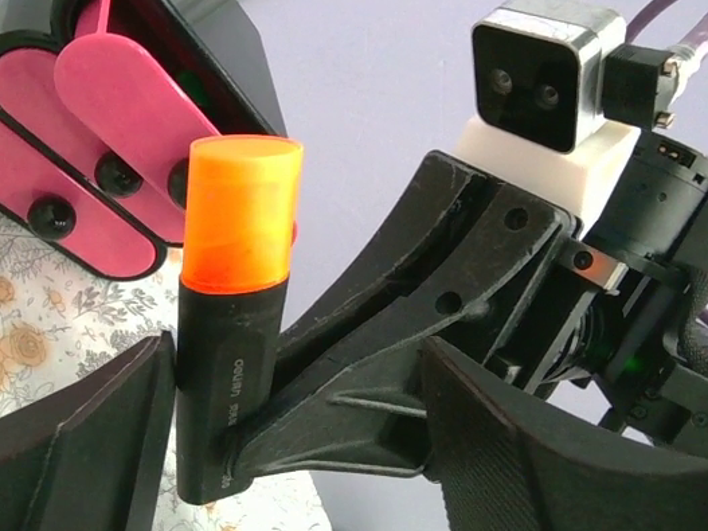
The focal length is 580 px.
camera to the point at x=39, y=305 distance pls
Close to 36.9 cm.
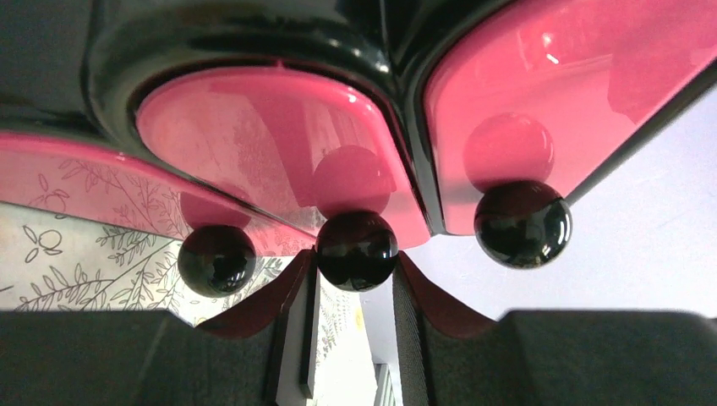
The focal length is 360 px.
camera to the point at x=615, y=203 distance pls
Close to 47.8 cm.
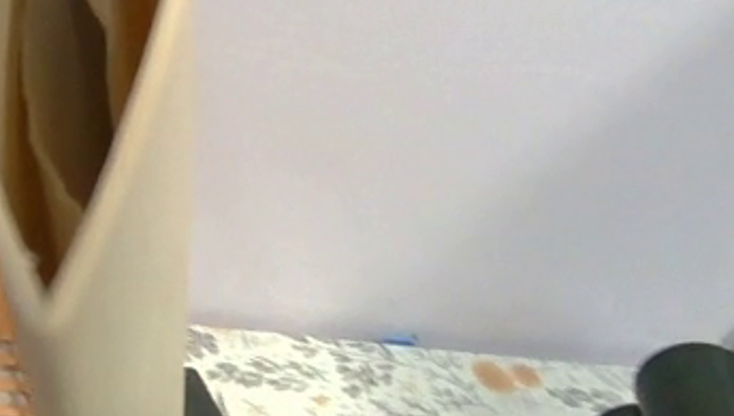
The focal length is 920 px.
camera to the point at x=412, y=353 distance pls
Close to 82.0 cm.
